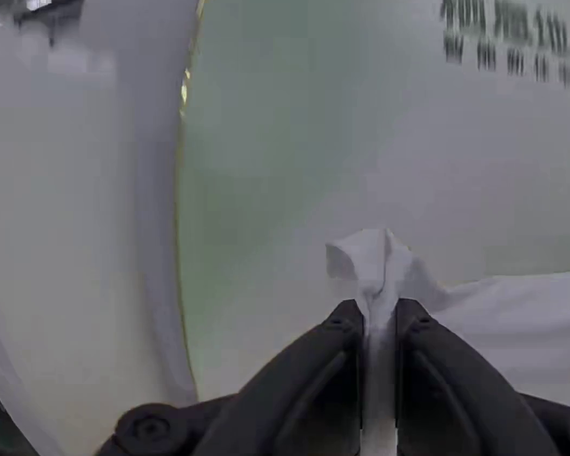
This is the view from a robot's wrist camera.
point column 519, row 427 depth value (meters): 0.040
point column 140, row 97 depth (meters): 0.450
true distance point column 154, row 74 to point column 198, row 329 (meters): 0.399
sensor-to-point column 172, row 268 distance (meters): 0.469
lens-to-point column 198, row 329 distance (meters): 0.461
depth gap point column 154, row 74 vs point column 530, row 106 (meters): 0.111
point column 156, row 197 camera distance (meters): 0.460
